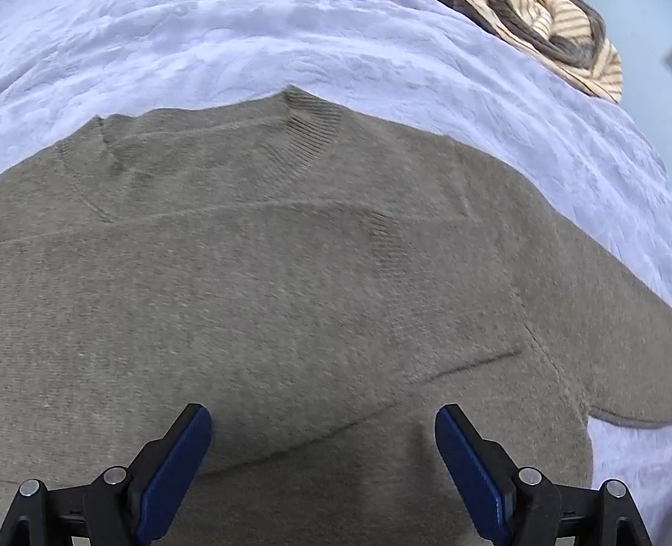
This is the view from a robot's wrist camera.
Distance of the taupe knit sweater at x=239, y=301 from the lens? A rough figure will do. Reply in plain English.
The picture puts the taupe knit sweater at x=239, y=301 at a depth of 14 centimetres.
Can you estimate how far the taupe knit sweater at x=239, y=301 is from the spot at x=181, y=193? A rough figure will do. Reply in plain English.
The distance from the spot at x=181, y=193 to the taupe knit sweater at x=239, y=301 is 7 centimetres.
How far off is the spot at x=388, y=98 from whoever took this picture? A rough figure will do. Reply in plain English.
From where the picture was taken, the spot at x=388, y=98 is about 20 centimetres away.
Could you estimate how far the spot at x=472, y=270 is from the camera? A rough figure will do. Reply in plain English.
The spot at x=472, y=270 appears at a camera distance of 16 centimetres.
The spot at x=563, y=219 is how far from the camera? A rough figure will do. Reply in plain English.
The camera's distance to the spot at x=563, y=219 comes out to 21 centimetres.
Is the spot at x=441, y=526 or the spot at x=181, y=193 the nearer one? Reply in plain English.
Comparing the spot at x=441, y=526 and the spot at x=181, y=193, the smaller distance from the camera belongs to the spot at x=441, y=526.
